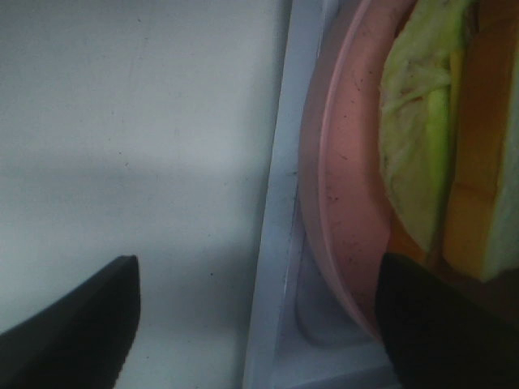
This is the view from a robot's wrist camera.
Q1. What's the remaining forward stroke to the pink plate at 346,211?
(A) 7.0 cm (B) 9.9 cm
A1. (A) 7.0 cm

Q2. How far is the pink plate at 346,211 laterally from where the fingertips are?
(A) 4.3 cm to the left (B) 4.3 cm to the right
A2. (B) 4.3 cm to the right

